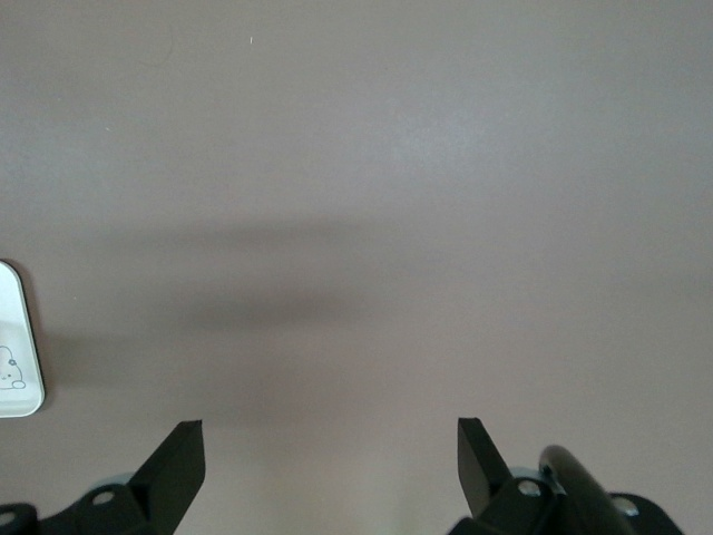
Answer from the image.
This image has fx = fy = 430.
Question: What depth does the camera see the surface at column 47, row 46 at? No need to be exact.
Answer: It's roughly 50 cm from the lens.

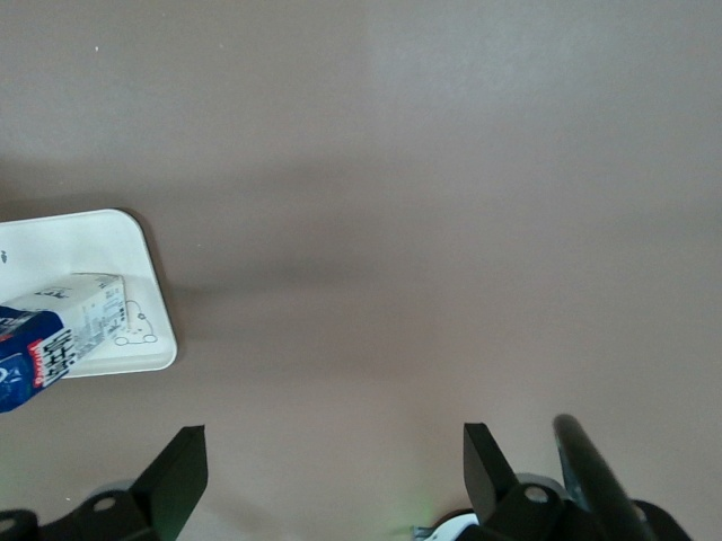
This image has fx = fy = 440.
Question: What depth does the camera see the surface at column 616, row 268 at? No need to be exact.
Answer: It's roughly 50 cm from the lens.

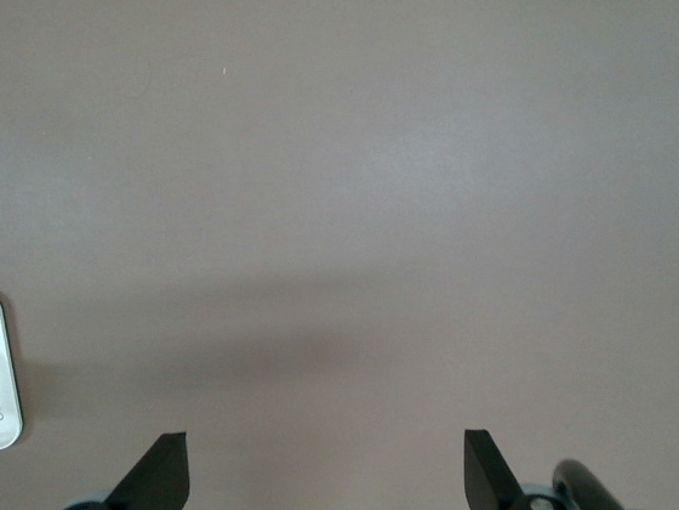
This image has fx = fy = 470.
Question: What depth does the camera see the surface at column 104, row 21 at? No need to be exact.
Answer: It's roughly 59 cm from the lens.

